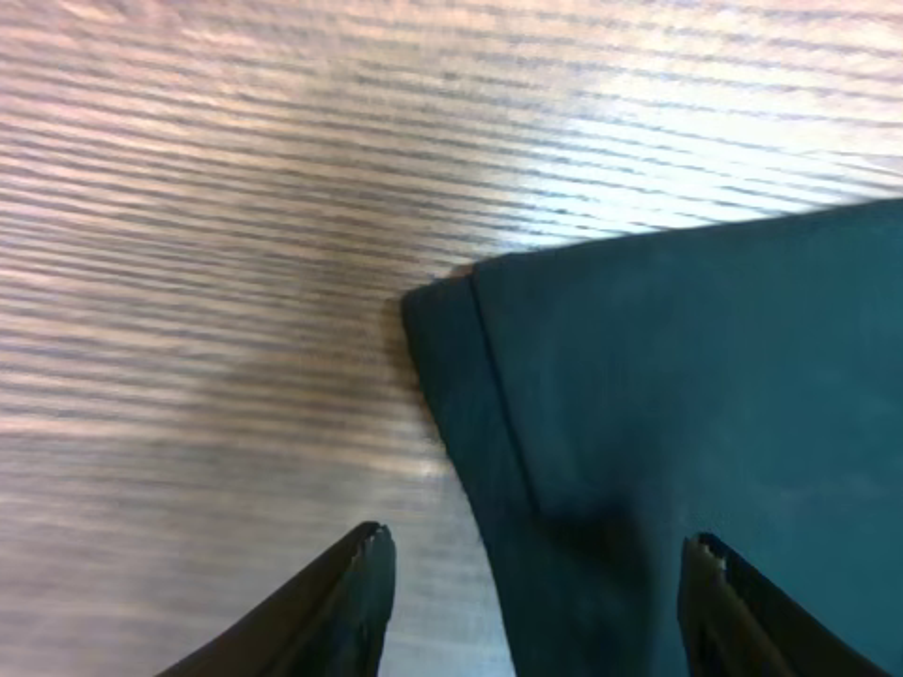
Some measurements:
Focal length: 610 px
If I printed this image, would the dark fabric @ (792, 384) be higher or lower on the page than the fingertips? Higher.
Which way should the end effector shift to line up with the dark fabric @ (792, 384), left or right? Right.
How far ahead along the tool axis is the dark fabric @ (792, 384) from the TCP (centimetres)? 4.9 cm.
